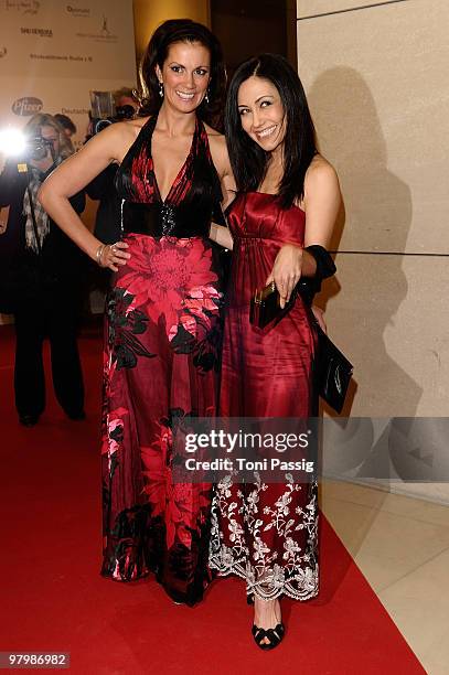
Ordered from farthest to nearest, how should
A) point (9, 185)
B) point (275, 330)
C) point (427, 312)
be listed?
point (9, 185) > point (427, 312) > point (275, 330)

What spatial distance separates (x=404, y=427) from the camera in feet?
10.9

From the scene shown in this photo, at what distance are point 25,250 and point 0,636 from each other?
96.3 inches

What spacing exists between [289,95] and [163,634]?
5.37 ft

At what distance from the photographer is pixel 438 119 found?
2988 mm

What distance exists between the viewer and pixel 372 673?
218 centimetres

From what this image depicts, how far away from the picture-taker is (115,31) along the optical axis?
8.11m

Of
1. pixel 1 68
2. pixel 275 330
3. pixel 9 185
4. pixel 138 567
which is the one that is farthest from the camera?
pixel 1 68

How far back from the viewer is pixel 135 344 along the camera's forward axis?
8.04 feet

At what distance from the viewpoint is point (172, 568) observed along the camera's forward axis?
2564 mm

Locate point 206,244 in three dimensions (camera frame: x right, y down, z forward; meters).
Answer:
(-0.06, -0.29, 2.46)

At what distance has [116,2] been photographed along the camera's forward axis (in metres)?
8.08

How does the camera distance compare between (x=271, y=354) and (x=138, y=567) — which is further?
(x=138, y=567)

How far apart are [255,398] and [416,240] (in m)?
1.20

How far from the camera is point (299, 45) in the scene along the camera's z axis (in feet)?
10.8

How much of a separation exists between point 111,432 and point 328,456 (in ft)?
4.55

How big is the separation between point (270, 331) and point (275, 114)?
611 mm

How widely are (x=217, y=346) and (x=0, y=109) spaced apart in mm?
5892

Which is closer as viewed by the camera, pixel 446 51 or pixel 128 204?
pixel 128 204

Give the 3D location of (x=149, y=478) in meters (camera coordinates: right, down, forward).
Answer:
(-0.24, 0.46, 2.57)

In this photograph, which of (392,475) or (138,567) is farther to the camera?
(392,475)

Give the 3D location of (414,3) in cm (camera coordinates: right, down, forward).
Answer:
(71, -125, 296)

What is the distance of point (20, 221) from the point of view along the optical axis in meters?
4.35
